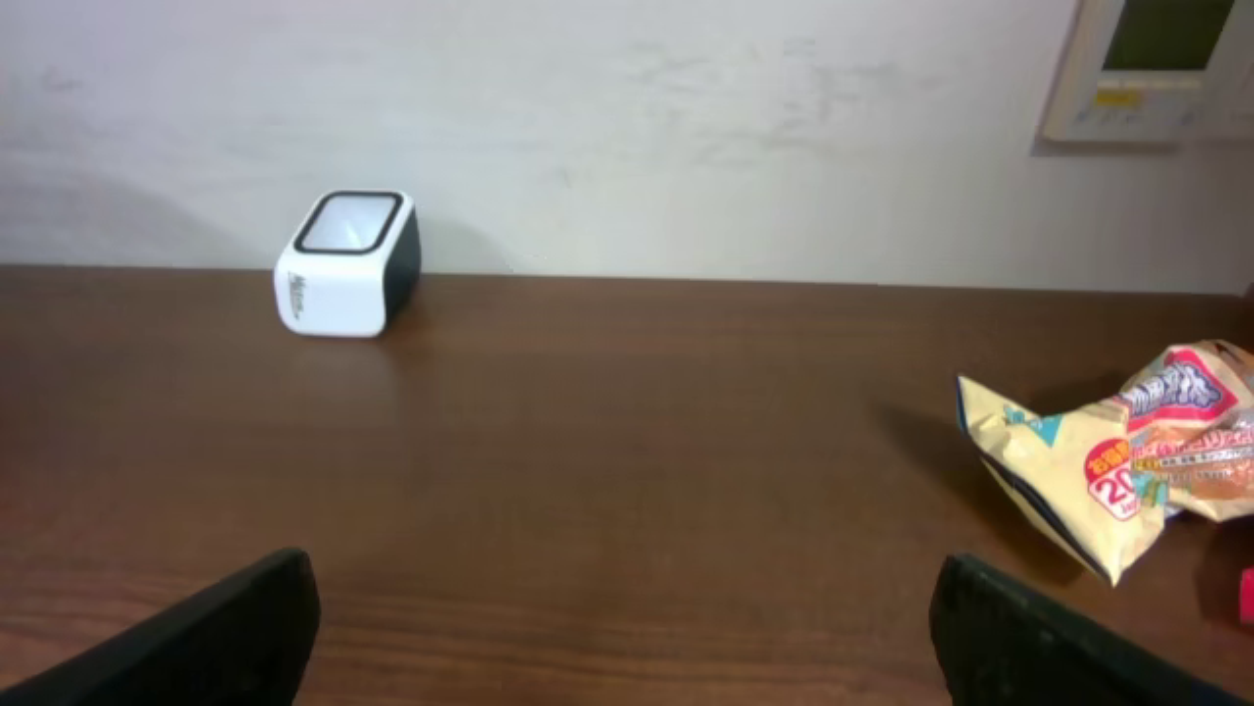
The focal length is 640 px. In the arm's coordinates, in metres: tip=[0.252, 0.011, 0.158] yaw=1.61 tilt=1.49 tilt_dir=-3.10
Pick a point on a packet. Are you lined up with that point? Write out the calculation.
Packet: at (1143, 457)
Where the gripper would land if lowered straight down: below the picture
Offset right in the picture ~ 0.261 m
Offset up in the picture ~ 0.186 m
Picture right, in the arm's axes = (cos(yaw), sin(yaw)) = (cos(1.61), sin(1.61)) = (-0.039, 0.999)
Picture up, in the arm's axes = (-sin(yaw), cos(yaw)) = (-0.999, -0.039)
Move = offset right * picture right + offset up * picture up = 0.261 * (-0.039, 0.999) + 0.186 * (-0.999, -0.039) = (-0.196, 0.253) m
New position = tip + move = (0.252, 0.011) + (-0.196, 0.253) = (0.056, 0.264) m
Distance to move = sqrt((-0.196)**2 + 0.253**2) = 0.320 m
Lined up (within 0.02 m)? 0.320 >= 0.02, so no
